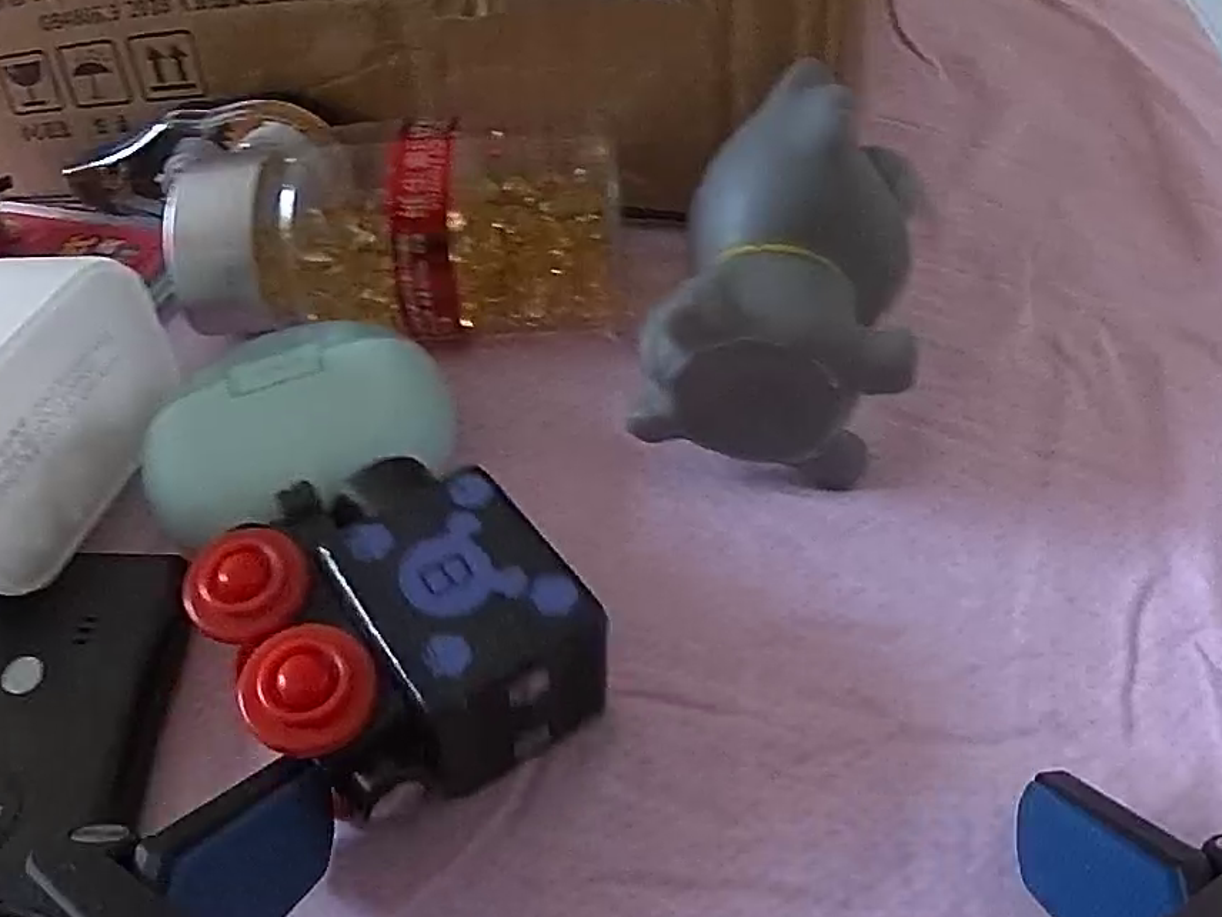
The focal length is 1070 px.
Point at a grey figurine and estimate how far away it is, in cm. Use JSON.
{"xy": [758, 356], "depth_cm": 16.9}
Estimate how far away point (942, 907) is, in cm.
14.4
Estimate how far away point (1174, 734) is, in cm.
16.0
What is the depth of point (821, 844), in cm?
15.1
